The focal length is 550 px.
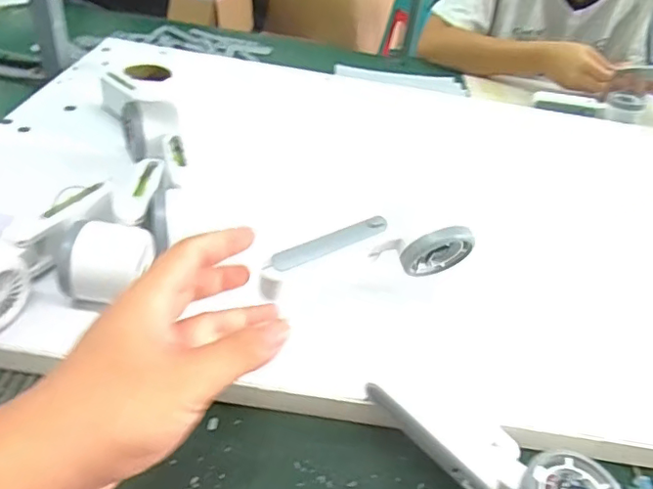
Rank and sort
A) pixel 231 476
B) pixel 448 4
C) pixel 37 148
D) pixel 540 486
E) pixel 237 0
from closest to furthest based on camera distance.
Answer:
pixel 540 486 → pixel 231 476 → pixel 37 148 → pixel 448 4 → pixel 237 0

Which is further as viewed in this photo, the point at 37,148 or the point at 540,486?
the point at 37,148

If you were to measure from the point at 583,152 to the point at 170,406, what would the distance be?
2.627 ft

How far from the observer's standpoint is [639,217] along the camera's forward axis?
2.765 feet

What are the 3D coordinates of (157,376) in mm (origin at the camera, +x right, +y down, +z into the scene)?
(-75, 58, 243)

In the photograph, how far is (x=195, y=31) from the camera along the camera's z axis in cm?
100.7

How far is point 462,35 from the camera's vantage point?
990mm

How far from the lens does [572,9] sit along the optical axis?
1.076 m

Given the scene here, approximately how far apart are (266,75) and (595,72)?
1.756 feet

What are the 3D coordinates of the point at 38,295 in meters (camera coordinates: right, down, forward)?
(-0.217, 0.039, 0.414)

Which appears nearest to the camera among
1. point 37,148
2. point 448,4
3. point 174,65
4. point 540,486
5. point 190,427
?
point 190,427

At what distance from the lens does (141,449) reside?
0.235 meters

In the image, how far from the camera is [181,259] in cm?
29.7

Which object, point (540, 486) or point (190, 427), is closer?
point (190, 427)

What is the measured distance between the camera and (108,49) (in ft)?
2.701

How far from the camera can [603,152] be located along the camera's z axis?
848mm

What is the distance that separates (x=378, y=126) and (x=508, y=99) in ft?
0.869

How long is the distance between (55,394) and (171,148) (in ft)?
1.150

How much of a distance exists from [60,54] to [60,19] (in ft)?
0.150

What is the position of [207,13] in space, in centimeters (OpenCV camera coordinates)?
(-48.4, -94.2, 224.1)

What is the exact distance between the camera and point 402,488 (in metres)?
0.365

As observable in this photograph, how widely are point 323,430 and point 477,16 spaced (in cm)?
92.7

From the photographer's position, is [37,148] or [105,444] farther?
[37,148]
